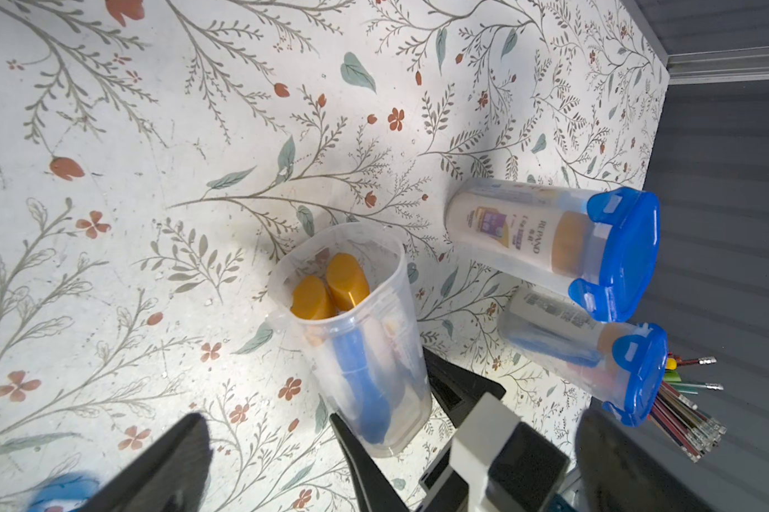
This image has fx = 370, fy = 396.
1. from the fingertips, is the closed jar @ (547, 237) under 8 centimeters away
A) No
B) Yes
A) No
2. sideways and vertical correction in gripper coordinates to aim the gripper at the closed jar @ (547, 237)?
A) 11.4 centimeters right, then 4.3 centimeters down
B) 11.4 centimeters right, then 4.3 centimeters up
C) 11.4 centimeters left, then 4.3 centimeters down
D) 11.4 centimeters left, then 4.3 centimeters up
A) 11.4 centimeters right, then 4.3 centimeters down
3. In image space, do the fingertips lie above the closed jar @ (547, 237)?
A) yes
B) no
B) no
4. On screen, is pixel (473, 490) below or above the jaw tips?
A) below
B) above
A) below
